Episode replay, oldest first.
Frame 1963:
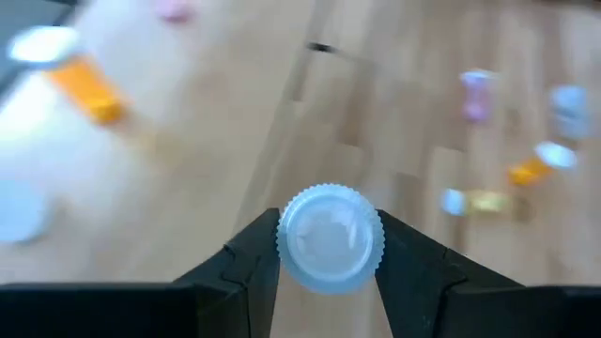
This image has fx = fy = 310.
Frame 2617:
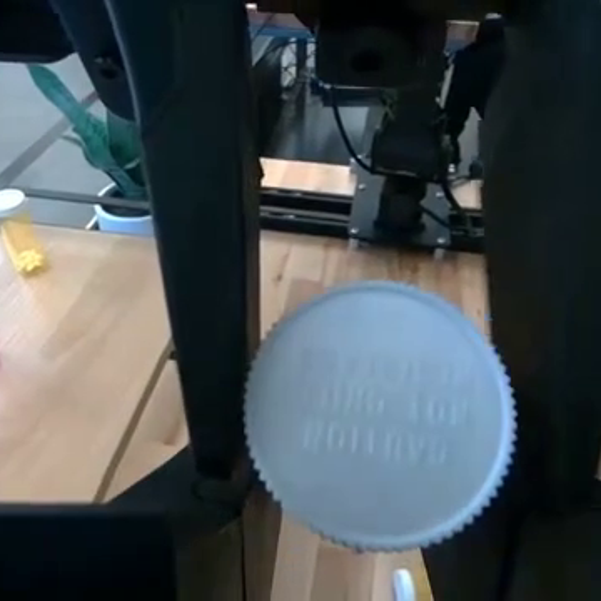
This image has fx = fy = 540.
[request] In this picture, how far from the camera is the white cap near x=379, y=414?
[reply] It's roughly 62 mm from the lens.
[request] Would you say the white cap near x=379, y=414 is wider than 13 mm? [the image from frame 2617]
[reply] yes
